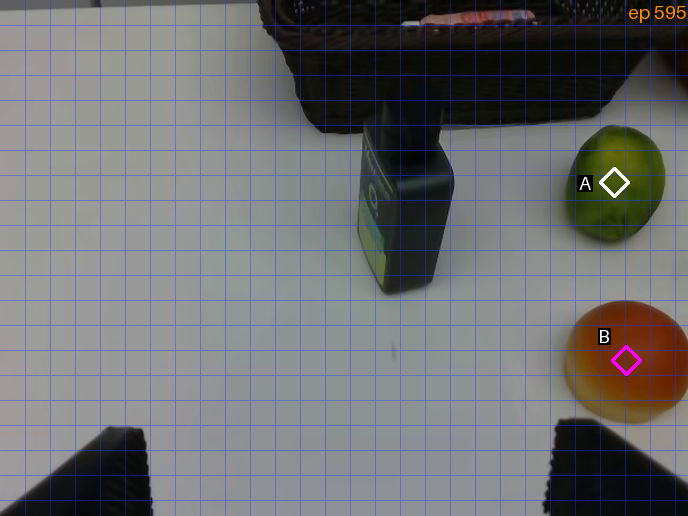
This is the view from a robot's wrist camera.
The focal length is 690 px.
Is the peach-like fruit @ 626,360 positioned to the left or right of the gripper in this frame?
right

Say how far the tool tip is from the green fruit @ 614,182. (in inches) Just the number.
14.1

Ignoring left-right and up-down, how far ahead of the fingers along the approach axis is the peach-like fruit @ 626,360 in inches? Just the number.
8.1

